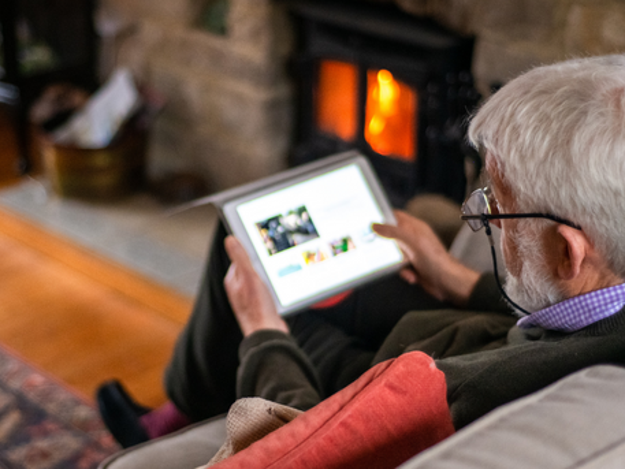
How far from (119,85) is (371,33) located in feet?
2.81

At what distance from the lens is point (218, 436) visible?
49.2 inches

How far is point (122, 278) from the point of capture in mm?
2421

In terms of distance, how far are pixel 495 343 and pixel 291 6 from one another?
5.13 feet

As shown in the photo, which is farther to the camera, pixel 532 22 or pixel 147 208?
pixel 147 208

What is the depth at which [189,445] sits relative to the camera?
1.23m

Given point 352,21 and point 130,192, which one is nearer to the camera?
point 352,21

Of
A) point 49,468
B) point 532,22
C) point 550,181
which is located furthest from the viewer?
point 532,22

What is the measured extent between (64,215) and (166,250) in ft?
1.28

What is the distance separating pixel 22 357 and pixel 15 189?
92 cm

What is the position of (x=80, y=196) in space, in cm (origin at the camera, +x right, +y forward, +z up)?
(-74, 278, 12)

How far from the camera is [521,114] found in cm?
99

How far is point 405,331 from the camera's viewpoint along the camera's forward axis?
1317 millimetres

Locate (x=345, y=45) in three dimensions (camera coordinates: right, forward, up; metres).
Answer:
(0.09, 2.41, 0.51)

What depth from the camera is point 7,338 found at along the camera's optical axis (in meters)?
2.19

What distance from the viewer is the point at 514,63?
2.12 m

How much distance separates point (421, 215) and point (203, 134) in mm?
1333

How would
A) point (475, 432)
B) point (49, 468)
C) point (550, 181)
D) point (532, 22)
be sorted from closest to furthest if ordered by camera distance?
point (475, 432) < point (550, 181) < point (49, 468) < point (532, 22)

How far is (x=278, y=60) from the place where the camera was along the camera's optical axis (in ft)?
8.62

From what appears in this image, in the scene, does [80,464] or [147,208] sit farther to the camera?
[147,208]

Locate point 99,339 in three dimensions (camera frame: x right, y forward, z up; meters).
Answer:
(-0.54, 2.22, -0.27)

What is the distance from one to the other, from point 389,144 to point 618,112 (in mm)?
1556

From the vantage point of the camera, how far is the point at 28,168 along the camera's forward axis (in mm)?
2966
